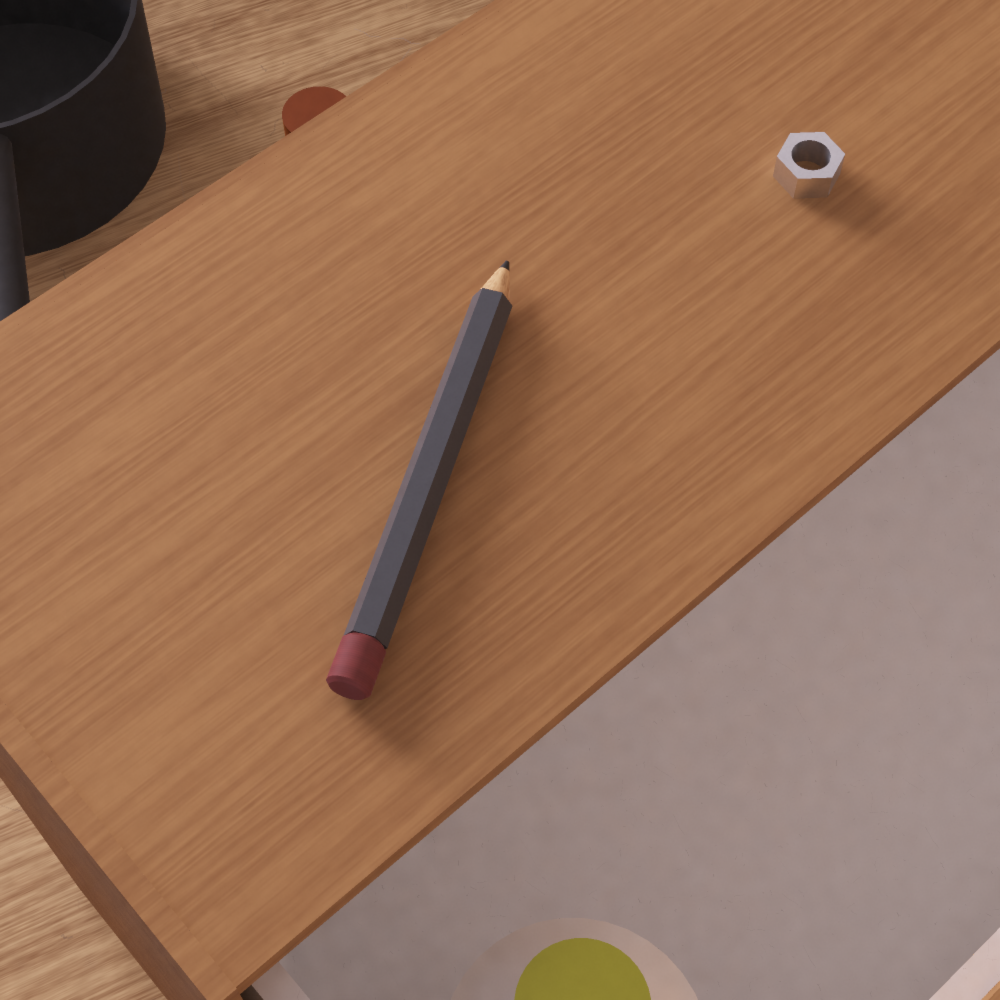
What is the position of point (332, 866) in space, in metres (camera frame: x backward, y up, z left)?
(-0.375, -0.080, 0.036)

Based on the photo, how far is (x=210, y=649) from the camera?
40.1 centimetres

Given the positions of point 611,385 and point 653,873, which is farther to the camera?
point 653,873

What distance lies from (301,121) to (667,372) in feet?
1.102

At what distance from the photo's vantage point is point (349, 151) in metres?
0.476

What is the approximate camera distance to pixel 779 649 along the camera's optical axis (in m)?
0.579

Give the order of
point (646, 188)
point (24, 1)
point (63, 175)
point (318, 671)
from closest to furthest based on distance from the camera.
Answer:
point (318, 671) < point (646, 188) < point (63, 175) < point (24, 1)

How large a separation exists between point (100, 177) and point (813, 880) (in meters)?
0.524

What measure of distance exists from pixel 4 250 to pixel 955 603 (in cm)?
42.7

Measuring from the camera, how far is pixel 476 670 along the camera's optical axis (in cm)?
39.8

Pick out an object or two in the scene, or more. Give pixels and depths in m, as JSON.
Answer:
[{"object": "nut", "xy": [810, 152], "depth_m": 0.471}]

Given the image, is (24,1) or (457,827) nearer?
(457,827)

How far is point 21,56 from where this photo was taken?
3.103 feet

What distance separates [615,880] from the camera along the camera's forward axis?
540 millimetres

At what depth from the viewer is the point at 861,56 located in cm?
49.3

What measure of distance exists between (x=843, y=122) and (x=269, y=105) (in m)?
0.515

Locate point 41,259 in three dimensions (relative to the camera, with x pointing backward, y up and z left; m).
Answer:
(-0.881, 0.123, 0.235)

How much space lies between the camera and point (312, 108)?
727mm
